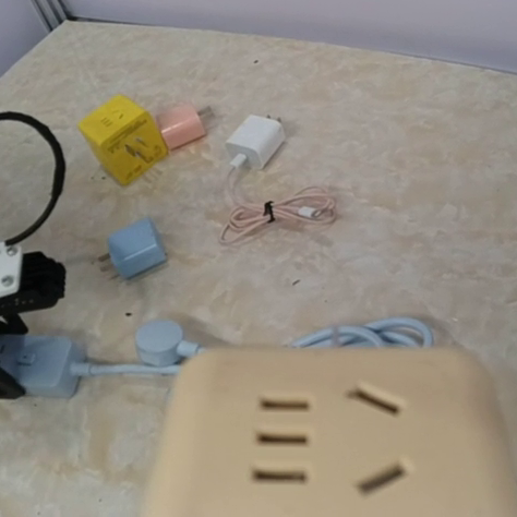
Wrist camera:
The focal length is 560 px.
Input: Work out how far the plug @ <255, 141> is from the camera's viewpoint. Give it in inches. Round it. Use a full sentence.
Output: The plug @ <255, 141> is at a depth of 20 inches.
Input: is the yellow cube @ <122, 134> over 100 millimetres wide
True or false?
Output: false
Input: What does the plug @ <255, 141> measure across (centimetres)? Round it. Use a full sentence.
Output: In reality, the plug @ <255, 141> is 6 centimetres wide.
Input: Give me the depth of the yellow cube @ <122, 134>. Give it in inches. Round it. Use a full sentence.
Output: The depth of the yellow cube @ <122, 134> is 20 inches.
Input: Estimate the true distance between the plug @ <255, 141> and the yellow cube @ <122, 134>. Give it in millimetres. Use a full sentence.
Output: Going straight from the plug @ <255, 141> to the yellow cube @ <122, 134> covers 131 millimetres.
